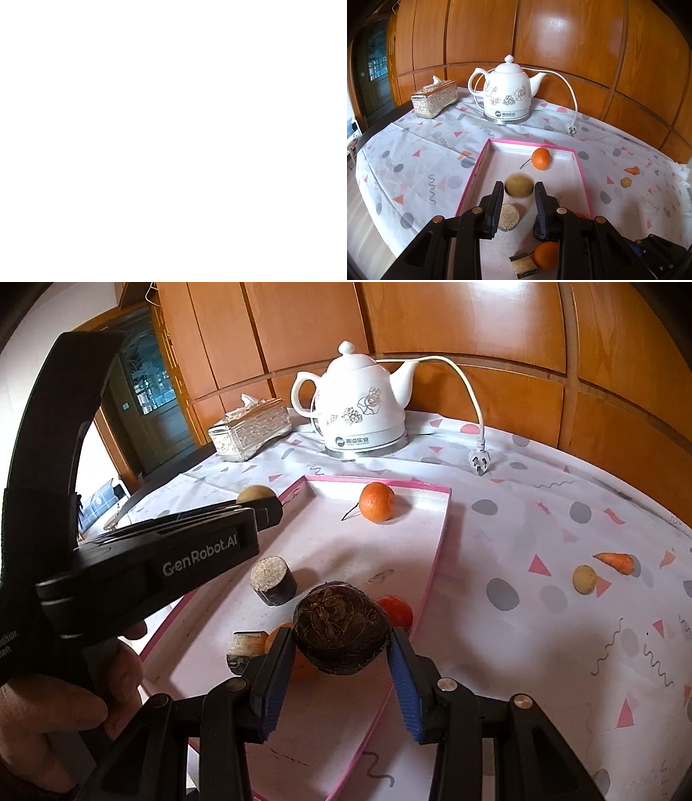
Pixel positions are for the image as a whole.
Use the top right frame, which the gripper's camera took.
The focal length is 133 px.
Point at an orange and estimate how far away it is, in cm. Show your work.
Pixel: (541, 158)
Opposite edges: (541, 147), (541, 169)
Size in the image = 169 - 147 = 22 px
Physical size ≈ 4.1 cm
Distance from the camera = focal length * physical size / size in the image = 133 * 4.1 / 22 = 24.8 cm
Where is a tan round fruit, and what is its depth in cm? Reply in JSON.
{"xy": [518, 185], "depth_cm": 11.1}
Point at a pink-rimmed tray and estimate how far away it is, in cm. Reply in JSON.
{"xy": [582, 179], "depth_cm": 20.9}
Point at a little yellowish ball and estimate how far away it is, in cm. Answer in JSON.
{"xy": [626, 182], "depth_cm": 22.5}
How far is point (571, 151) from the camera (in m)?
0.26
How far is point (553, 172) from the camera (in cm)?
24.7
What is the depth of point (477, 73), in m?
0.33
